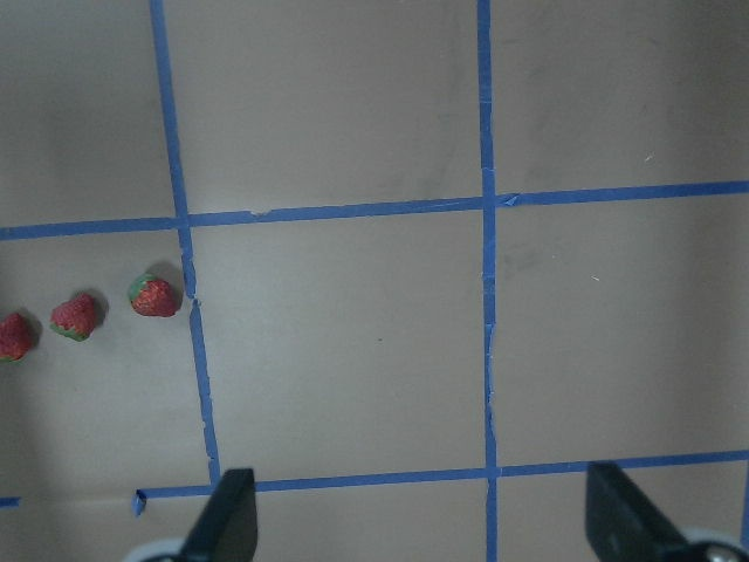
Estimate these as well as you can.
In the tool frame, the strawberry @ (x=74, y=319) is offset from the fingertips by 24.5 cm to the left, 0.4 cm up and 25.2 cm forward.
